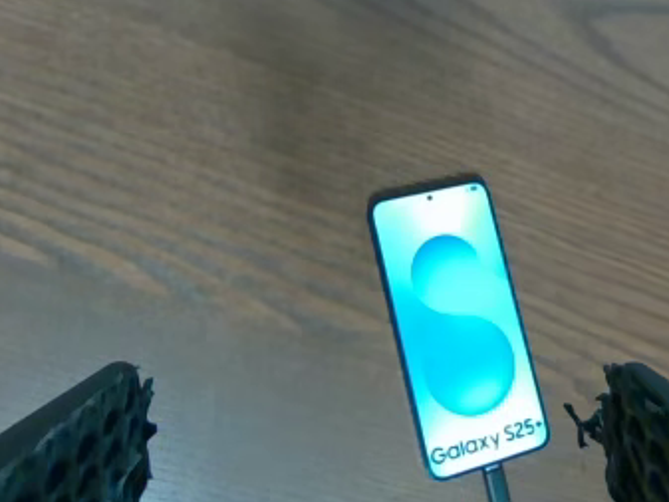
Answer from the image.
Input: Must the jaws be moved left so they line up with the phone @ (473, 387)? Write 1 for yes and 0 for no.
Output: 0
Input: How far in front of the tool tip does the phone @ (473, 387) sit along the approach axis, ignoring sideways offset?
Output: 0.200 meters
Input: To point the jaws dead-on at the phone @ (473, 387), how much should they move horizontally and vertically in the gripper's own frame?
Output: 0.057 meters right, then 0.193 meters down
